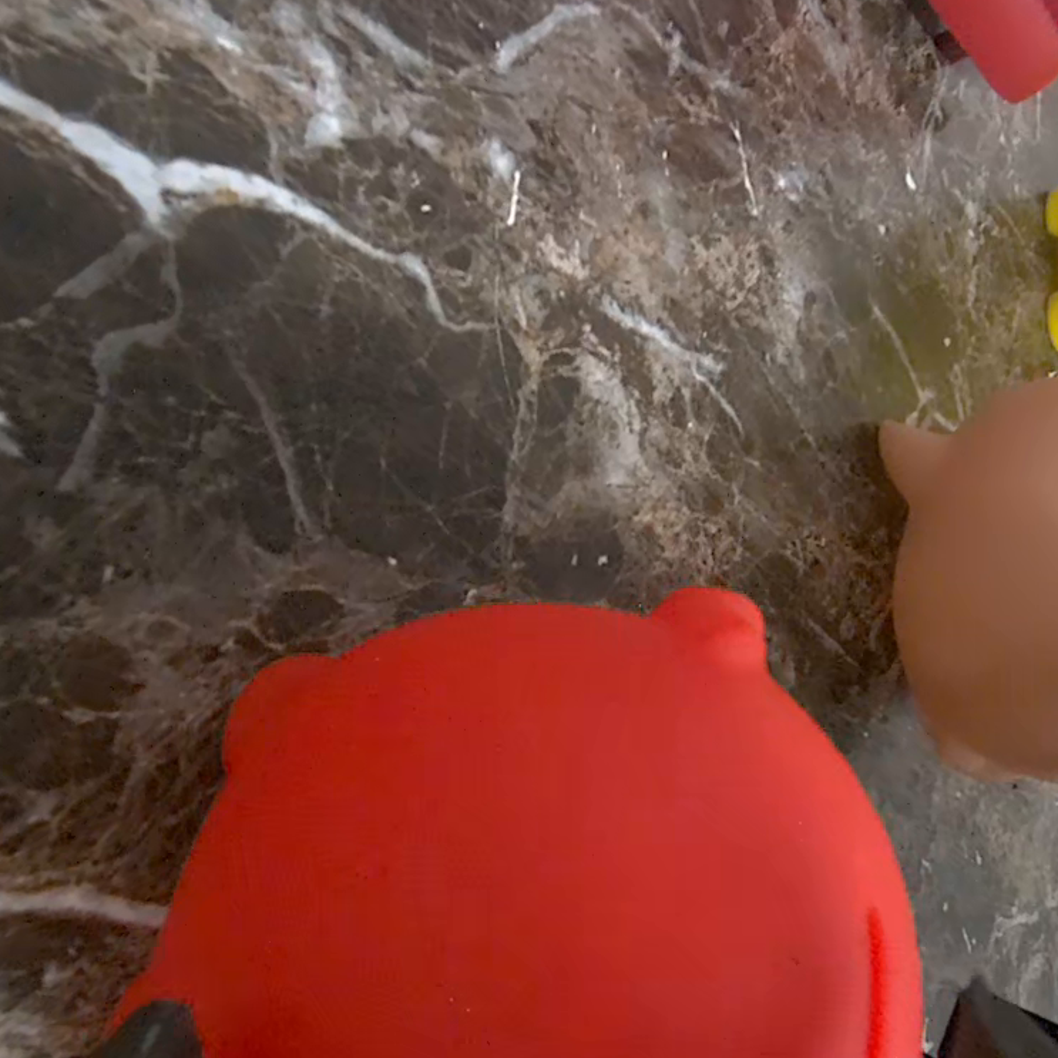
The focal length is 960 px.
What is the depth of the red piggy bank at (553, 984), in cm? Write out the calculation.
Actual size ≈ 9.2 cm
Edge pixels: (129, 995), (918, 975)
Apparent size = √((918 - 129)² + (995 - 975)²) = 789 px
Depth = focal length × actual size / apparent size = 960 × 9.2 / 789 = 11.2 cm
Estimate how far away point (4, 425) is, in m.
0.14
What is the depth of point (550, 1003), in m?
0.10
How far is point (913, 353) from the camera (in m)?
0.34
